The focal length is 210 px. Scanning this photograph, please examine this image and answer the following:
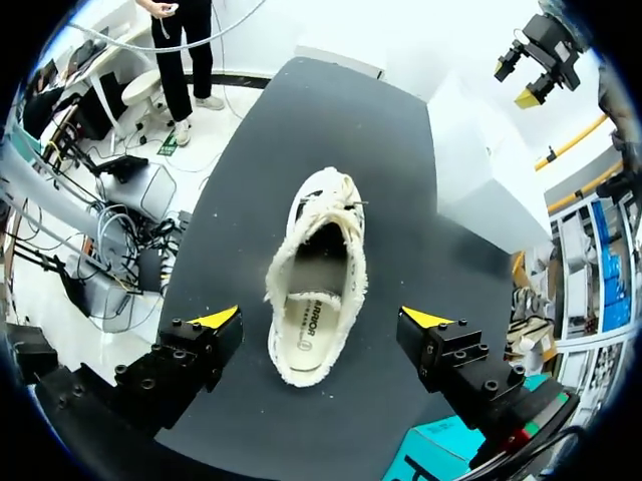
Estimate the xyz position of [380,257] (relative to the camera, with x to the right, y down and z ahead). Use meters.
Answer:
(0.084, 0.028, 0.300)

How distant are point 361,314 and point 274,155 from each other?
0.267 meters

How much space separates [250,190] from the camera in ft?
0.934

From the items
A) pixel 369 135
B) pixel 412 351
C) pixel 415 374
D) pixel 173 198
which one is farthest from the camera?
pixel 173 198

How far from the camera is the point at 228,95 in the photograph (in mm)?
1235

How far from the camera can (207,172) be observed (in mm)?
1032

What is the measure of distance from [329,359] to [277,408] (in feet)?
0.374

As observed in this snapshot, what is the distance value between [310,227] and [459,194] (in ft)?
0.878

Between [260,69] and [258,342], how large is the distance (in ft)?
5.905

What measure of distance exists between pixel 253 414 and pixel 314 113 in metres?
0.501

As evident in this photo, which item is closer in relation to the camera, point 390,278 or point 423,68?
point 390,278

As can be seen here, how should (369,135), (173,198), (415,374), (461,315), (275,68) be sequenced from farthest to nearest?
(275,68) > (173,198) > (369,135) > (461,315) > (415,374)

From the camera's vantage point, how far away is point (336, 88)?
15.63 inches

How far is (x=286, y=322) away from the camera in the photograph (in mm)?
226

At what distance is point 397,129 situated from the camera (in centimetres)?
39.4

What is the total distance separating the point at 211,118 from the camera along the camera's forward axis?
1146 mm

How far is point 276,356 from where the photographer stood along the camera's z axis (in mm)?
189

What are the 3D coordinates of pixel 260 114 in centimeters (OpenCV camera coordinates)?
(-11.4, -22.7, 33.1)

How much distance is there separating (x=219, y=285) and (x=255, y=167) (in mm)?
177

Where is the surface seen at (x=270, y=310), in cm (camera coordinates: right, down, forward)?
(-6.4, 8.9, 24.5)

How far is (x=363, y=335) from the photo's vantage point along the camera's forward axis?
0.859 ft

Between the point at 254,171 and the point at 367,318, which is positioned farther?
the point at 254,171

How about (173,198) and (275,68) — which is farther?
(275,68)
